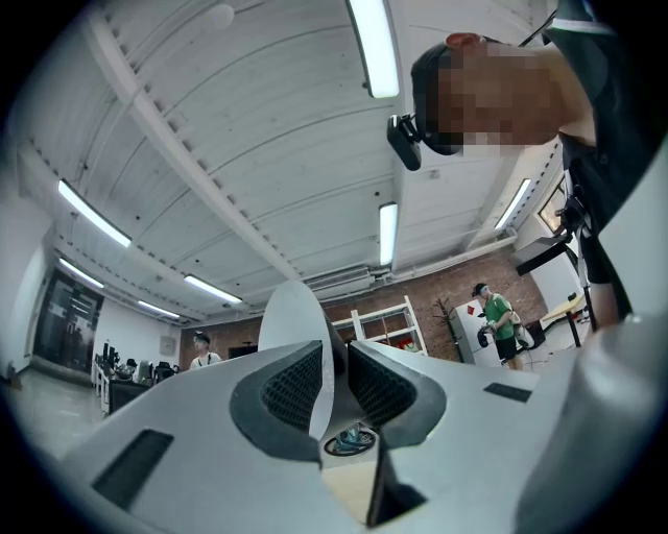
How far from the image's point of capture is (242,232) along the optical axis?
5.589 feet

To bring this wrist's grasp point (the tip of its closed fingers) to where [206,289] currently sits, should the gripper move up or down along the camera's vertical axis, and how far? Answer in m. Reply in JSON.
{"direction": "down", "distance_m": 0.340}

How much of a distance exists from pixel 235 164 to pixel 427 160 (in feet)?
6.652

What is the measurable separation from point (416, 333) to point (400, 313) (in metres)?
0.703

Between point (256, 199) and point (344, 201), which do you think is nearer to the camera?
point (256, 199)

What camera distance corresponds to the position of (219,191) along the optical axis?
1.342 meters

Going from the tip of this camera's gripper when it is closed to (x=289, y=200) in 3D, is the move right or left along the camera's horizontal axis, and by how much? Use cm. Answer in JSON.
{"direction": "left", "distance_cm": 53.6}

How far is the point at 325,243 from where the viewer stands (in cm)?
246.5

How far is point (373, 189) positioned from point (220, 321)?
520.2 cm

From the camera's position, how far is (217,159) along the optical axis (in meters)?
1.094

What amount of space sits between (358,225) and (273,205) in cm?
118.6

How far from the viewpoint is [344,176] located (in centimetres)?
155.7

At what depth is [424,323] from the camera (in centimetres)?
293.5

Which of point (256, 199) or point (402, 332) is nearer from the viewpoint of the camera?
point (256, 199)

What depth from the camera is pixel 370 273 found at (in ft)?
10.452

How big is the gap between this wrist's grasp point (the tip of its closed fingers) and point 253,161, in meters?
1.716

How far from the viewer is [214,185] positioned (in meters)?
1.270

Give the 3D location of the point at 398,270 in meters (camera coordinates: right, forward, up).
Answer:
(1.388, 3.359, -0.096)

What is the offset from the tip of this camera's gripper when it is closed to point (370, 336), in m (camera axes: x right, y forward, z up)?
(0.701, 2.947, -1.397)

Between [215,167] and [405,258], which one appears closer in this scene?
[215,167]

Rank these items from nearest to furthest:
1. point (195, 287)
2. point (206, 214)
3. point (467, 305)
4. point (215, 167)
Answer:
point (215, 167) → point (206, 214) → point (467, 305) → point (195, 287)

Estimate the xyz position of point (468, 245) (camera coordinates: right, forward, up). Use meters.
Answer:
(3.029, 2.971, 0.476)

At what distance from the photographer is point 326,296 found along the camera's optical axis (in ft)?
11.787

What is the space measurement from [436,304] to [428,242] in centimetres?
135.6

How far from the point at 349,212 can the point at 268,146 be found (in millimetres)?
1208

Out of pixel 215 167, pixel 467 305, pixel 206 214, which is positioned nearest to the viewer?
pixel 215 167

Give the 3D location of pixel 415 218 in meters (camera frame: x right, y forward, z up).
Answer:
(1.266, 2.275, 0.757)
